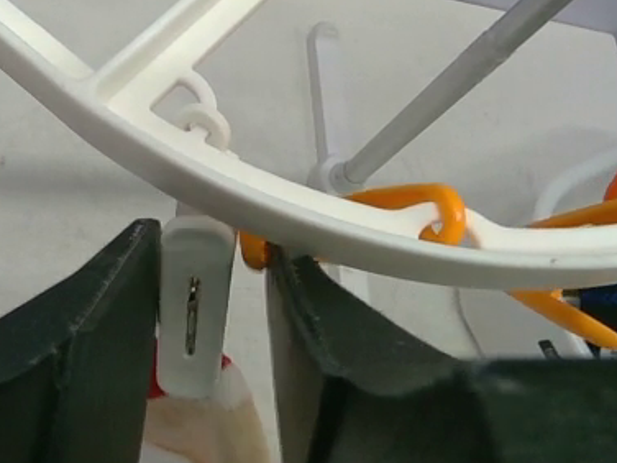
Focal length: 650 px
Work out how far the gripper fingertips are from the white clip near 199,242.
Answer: 0.013 m.
